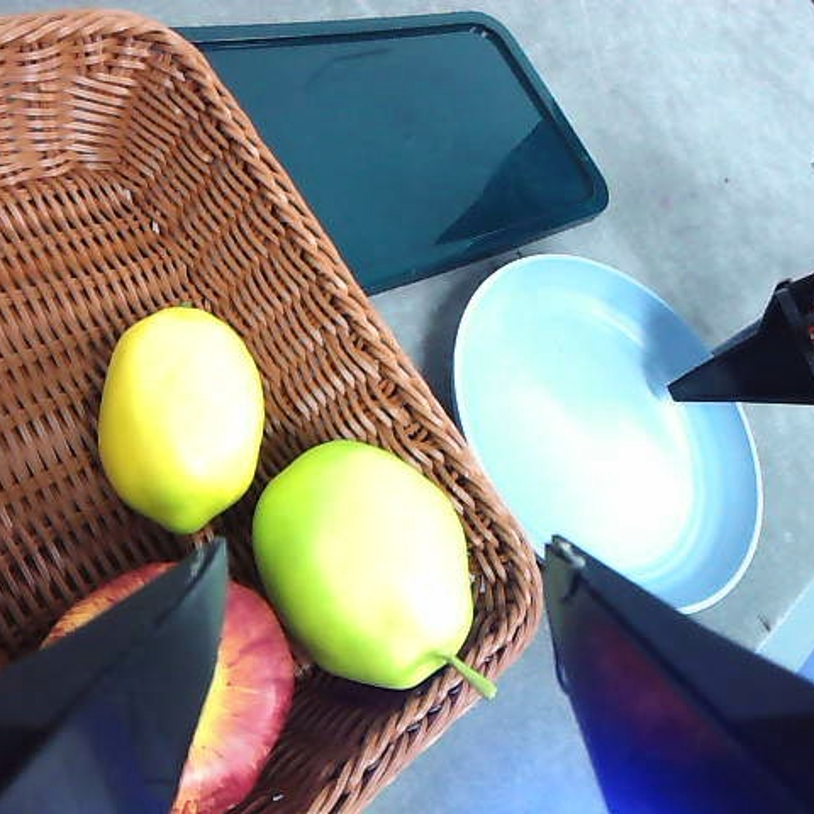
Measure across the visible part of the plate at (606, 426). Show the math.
Actual size ~ 20.0 cm
Opposite edges: (507, 266), (716, 601)
Apparent size = sqrt((716 - 507)**2 + (601 - 266)**2) = 395 px
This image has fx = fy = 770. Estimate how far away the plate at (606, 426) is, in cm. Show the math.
Distance from the camera = focal length * actual size / apparent size = 770 * 20.0 / 395 = 39.0 cm
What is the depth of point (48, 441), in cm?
27.9
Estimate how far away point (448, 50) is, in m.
0.50
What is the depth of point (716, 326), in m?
0.51
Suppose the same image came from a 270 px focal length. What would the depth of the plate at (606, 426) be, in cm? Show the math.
Distance from the camera = focal length * actual size / apparent size = 270 * 20.0 / 395 = 13.7 cm
